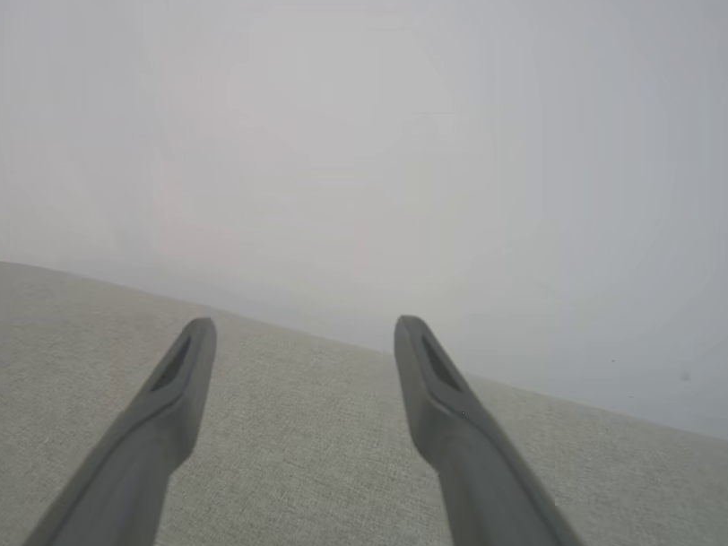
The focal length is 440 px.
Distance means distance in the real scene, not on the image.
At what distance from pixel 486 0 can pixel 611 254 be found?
246 millimetres

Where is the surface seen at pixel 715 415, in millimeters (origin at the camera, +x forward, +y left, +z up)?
(476, -335, -137)

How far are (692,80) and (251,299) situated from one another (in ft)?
1.531

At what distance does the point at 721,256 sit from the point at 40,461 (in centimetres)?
53.6

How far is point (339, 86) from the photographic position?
415 mm

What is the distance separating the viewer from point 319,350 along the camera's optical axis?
0.383m

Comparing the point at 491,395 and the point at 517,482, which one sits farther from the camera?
the point at 491,395

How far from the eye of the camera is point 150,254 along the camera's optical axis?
55.1 centimetres

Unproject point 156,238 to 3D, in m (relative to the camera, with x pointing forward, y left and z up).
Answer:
(0.537, 0.266, 0.044)

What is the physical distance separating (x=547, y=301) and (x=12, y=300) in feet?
1.747

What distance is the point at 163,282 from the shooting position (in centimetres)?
56.6

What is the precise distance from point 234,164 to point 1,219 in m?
0.416

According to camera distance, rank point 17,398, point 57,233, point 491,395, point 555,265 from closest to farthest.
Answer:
1. point 17,398
2. point 491,395
3. point 555,265
4. point 57,233

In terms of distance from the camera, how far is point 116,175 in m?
0.510

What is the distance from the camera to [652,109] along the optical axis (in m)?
0.376

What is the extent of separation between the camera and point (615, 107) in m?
0.380

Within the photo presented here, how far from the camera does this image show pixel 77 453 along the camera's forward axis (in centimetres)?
25.1

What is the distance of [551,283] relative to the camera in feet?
1.492

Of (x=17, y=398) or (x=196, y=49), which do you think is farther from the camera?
(x=196, y=49)

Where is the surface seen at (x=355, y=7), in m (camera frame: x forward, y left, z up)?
(0.383, 0.007, 0.235)

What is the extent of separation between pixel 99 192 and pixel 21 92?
15.8 centimetres

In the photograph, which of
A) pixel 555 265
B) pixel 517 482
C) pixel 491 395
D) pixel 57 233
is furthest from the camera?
pixel 57 233

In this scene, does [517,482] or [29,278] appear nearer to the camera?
[517,482]
